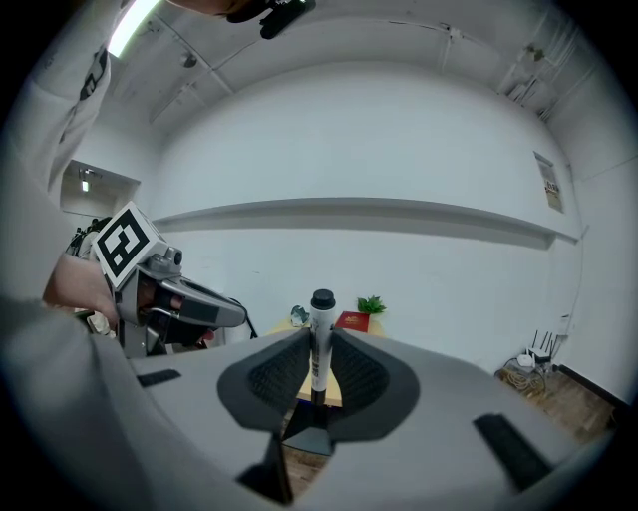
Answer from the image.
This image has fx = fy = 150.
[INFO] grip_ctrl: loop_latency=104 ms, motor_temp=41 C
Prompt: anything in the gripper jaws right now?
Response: A white marker with a black cap

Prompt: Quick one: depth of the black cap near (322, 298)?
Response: 9.7 centimeters from the camera.

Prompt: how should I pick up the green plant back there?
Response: Gently from its base, avoiding the leaves

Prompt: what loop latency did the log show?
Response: The log shows a loop latency of 104 ms.

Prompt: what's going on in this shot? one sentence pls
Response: A fisheye wrist view in a white-walled room shows dark gripper jaws in front, a hand-held device with a black-and-white square marker on the left, and a small green plant and a red item in the background.

